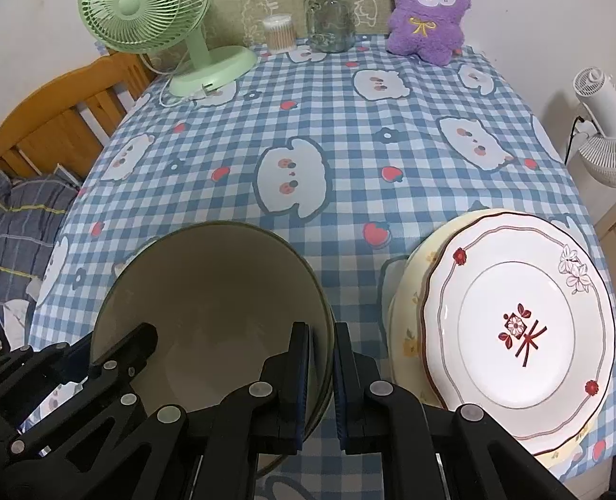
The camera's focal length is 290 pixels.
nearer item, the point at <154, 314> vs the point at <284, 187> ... The point at <154, 314>.
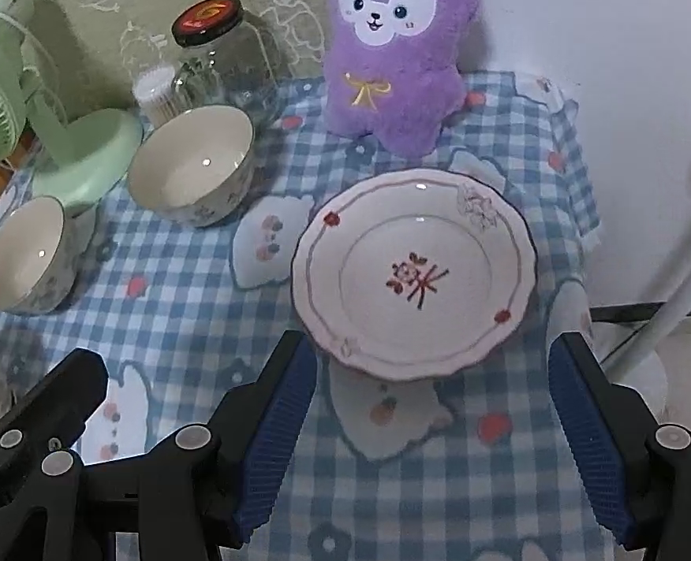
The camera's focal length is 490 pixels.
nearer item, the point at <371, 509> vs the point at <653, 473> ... The point at <653, 473>.
